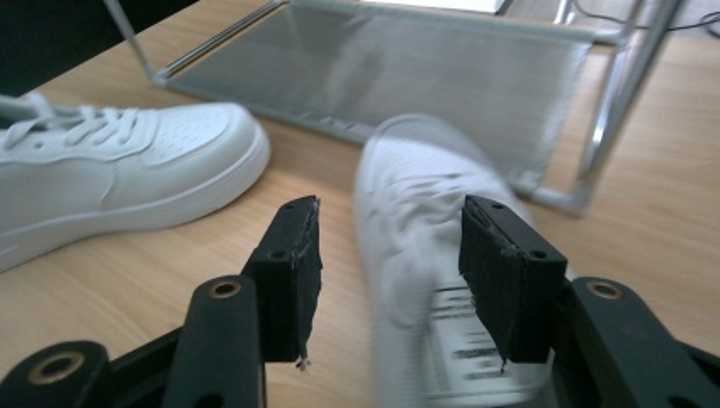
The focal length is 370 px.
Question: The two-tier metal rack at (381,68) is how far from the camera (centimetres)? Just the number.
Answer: 41.7

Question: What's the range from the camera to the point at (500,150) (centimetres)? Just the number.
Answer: 31.1

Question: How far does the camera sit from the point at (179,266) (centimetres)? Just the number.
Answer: 27.1

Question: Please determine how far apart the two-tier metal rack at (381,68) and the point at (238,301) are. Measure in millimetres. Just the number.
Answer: 394

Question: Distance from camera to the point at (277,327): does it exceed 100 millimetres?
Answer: No.

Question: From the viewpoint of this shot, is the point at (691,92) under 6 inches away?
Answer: No.

